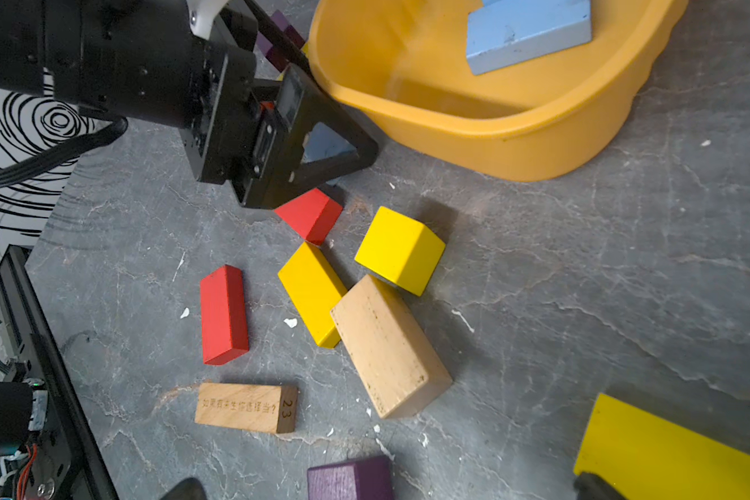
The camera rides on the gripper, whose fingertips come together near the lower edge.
<question>gripper cam: up or down to line up with the light-blue block at column 534, row 23?</question>
<answer>Up.</answer>
<question>Euclidean distance, fingertips → the yellow block at column 719, row 495?</question>
<answer>Roughly 11 centimeters.</answer>
<question>Is the light-blue block at column 534, row 23 on the gripper's right or left side?</question>
<answer>Right.</answer>
<question>Along the gripper's pointing direction, would the light-blue block at column 534, row 23 lie beyond a 20 centimeters advance? Reply YES or NO.</question>
<answer>NO.</answer>
